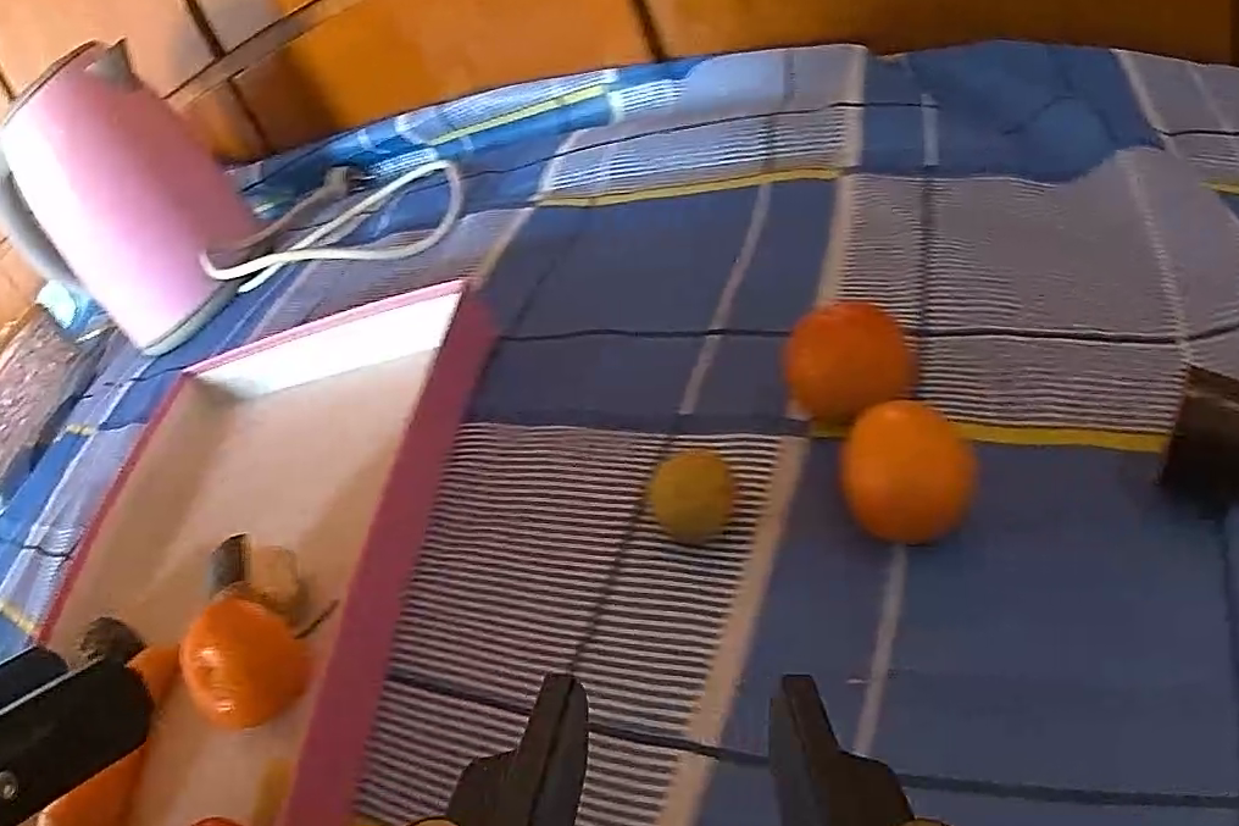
Q: which direction in depth does the pink-rimmed tray @ x=310, y=439 travel to get to the yellow-green fruit @ x=689, y=494: farther from the camera or closer to it?
A: closer
Q: If someone dragged the pink-rimmed tray @ x=310, y=439 to the carrot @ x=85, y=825, would that drag bring the object closer to the camera or farther from it?
A: closer
Q: In comparison with the yellow-green fruit @ x=689, y=494, is the carrot positioned left or right in the photo?
A: left
